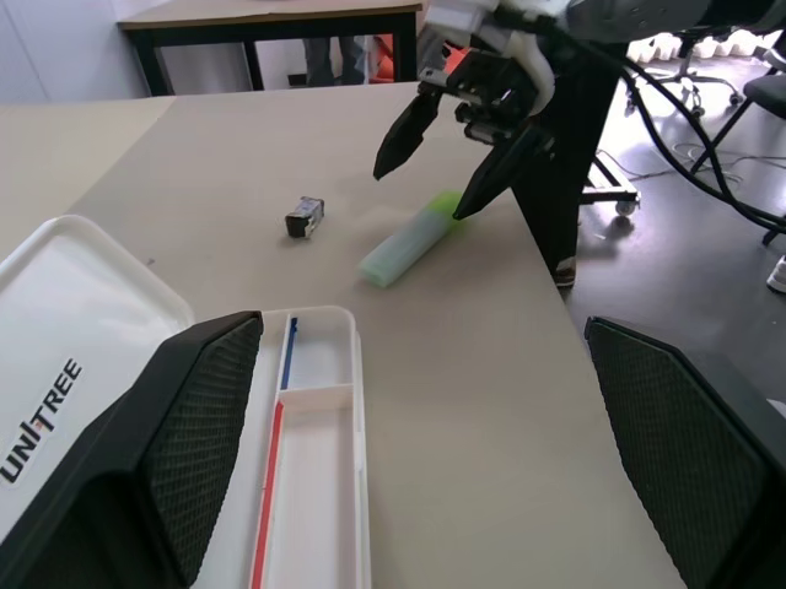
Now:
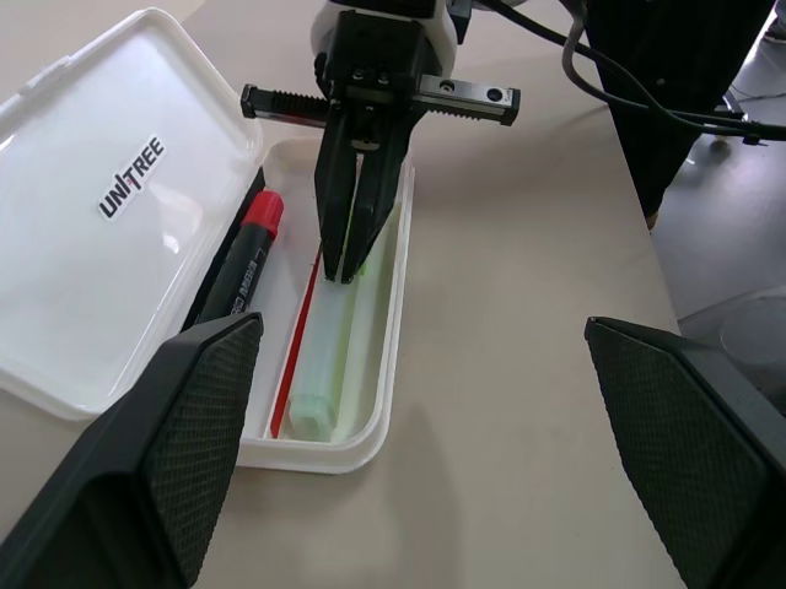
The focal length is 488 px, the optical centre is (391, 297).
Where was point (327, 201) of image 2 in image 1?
moved
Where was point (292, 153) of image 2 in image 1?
hidden
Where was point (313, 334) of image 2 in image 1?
[264, 567]
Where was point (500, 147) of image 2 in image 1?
[431, 301]
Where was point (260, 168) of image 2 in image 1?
hidden
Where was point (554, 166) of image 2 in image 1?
[486, 315]
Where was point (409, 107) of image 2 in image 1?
moved
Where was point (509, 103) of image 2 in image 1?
moved
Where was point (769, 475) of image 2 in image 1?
on the gripper
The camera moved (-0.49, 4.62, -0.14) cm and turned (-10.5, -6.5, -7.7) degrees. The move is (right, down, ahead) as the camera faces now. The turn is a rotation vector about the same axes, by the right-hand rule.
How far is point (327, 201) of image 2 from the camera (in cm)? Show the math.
In image 1: it moved, so can't triangulate
Estimated depth ≈ 19.4 cm
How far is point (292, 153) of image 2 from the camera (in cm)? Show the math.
In image 1: hidden, so can't triangulate
Estimated depth ≈ 30.2 cm
